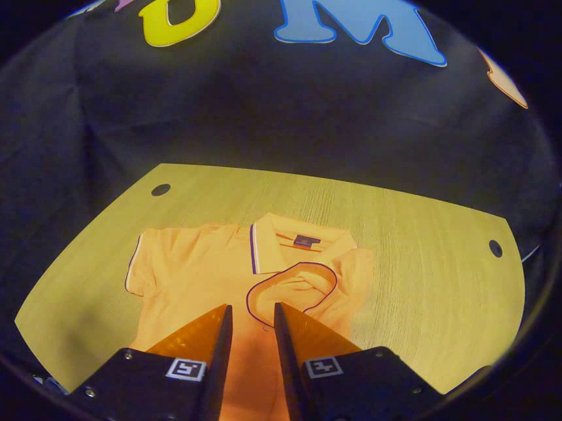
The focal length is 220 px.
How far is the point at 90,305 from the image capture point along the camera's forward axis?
19.9cm

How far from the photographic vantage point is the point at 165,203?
42.6cm

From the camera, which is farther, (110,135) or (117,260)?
(110,135)

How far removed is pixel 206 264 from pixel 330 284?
7.12 inches

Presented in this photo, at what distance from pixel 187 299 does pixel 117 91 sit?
26.92 inches

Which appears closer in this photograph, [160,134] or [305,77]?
[305,77]

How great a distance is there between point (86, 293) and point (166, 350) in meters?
0.33

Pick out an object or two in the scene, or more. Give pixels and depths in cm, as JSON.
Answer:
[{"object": "bare wooden table", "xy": [421, 292], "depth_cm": 23.7}]

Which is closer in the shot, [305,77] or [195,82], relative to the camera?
[305,77]

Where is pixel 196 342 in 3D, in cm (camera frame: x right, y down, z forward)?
(-4.1, 7.7, 8.1)

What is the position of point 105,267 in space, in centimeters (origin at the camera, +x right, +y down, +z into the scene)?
(-31.5, 11.6, 26.8)

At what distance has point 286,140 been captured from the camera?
0.46 meters

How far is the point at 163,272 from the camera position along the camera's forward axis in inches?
10.60

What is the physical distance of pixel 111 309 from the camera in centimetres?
20.4

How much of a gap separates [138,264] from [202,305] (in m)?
0.15

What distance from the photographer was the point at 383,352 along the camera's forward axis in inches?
2.53

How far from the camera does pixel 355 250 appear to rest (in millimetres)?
281

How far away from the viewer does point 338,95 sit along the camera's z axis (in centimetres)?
35.4
